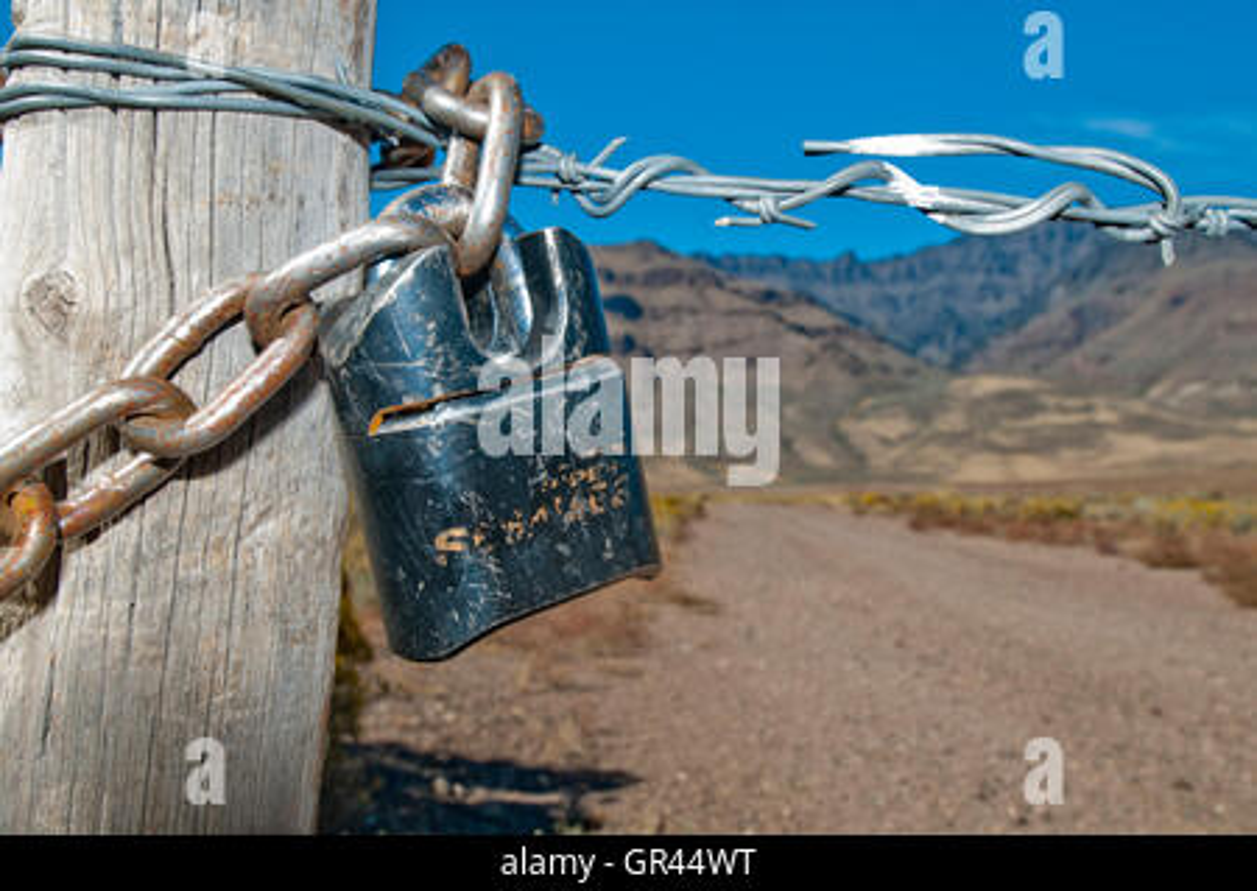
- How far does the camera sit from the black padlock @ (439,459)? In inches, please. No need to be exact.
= 14
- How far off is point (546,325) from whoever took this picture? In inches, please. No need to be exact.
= 14
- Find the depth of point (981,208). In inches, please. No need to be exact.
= 14
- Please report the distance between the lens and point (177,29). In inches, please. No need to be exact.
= 14
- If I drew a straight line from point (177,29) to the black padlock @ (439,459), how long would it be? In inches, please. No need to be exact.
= 5
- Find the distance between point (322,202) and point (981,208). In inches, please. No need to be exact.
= 6
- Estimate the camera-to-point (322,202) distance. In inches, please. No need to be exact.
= 14
